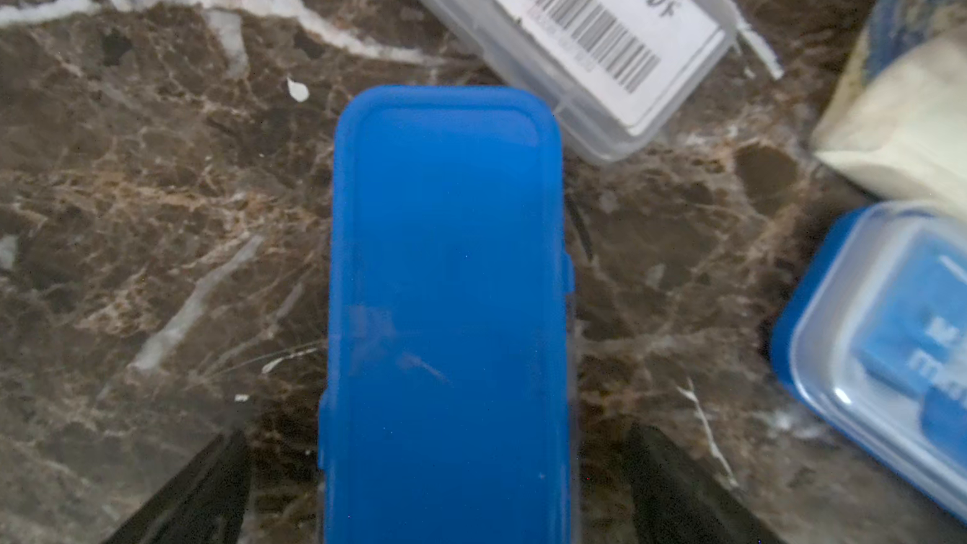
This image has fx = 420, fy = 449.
* **the plain blue case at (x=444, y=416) distance to camera (inches):** 3
* **Cam view up-or-down from the tool axis for the plain blue case:** up
